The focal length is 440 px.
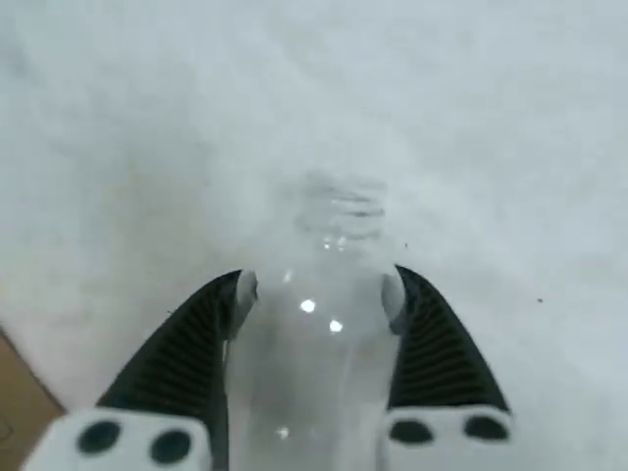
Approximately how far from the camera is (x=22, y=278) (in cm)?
15.6

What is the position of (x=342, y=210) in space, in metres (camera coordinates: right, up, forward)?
(0.005, 0.007, 0.126)

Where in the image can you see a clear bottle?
[314, 343]

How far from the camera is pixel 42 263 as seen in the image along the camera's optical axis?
153 millimetres

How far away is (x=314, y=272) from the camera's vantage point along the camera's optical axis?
13.2cm

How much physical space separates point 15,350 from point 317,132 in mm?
139

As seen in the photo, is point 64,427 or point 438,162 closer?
point 64,427

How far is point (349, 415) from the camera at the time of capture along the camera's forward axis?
0.450ft

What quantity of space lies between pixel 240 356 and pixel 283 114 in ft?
0.252

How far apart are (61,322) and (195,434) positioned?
108 millimetres

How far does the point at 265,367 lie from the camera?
0.463 feet

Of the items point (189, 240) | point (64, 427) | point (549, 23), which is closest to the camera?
point (64, 427)

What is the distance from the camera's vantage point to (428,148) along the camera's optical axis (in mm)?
117

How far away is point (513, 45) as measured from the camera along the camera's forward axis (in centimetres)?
10.8

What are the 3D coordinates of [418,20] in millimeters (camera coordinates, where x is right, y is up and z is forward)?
(24, 54, 112)

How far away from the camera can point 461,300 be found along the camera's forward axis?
123 mm

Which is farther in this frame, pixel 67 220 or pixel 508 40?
pixel 67 220

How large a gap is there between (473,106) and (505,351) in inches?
2.64
